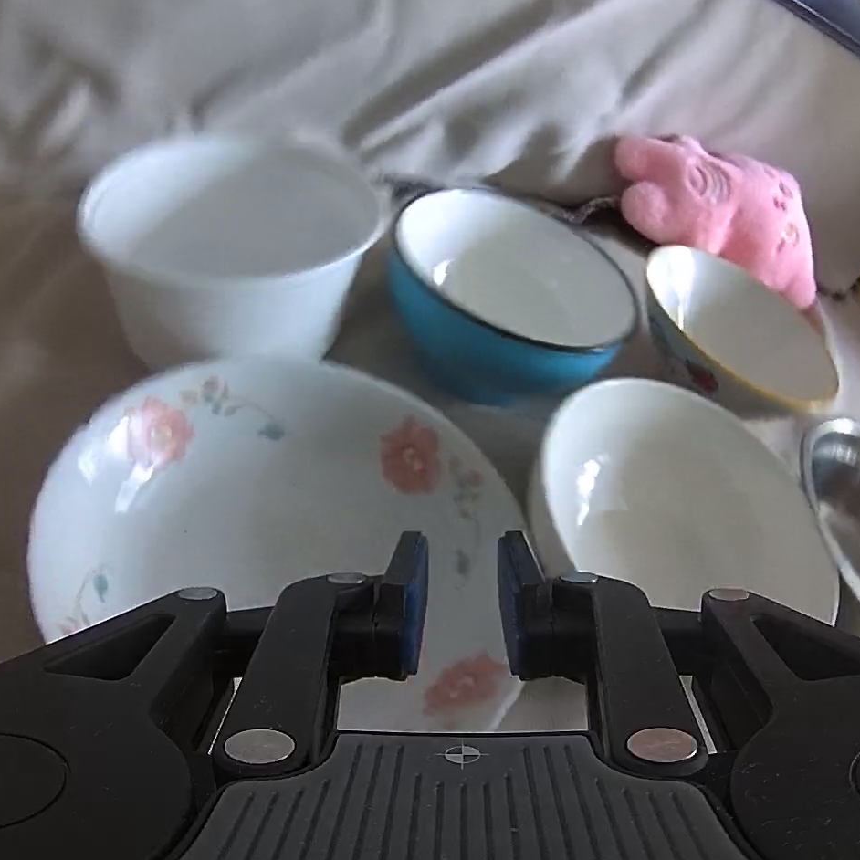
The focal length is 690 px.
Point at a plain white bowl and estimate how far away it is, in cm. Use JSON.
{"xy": [226, 243], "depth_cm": 34.5}
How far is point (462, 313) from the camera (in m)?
0.33
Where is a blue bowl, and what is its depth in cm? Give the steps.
Position in the image: (510, 305)
Opposite edges: (393, 242), (606, 365)
Size in the image = √((606 - 393)² + (365 - 242)²) = 246 px
Physical size ≈ 13.1 cm
Depth = focal length · physical size / size in the image = 690 · 13.1 / 246 = 36.7 cm
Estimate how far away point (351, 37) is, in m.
0.44
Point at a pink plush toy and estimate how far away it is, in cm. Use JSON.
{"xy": [739, 210], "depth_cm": 59.5}
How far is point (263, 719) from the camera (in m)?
0.06
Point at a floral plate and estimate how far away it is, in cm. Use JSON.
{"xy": [246, 478], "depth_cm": 28.3}
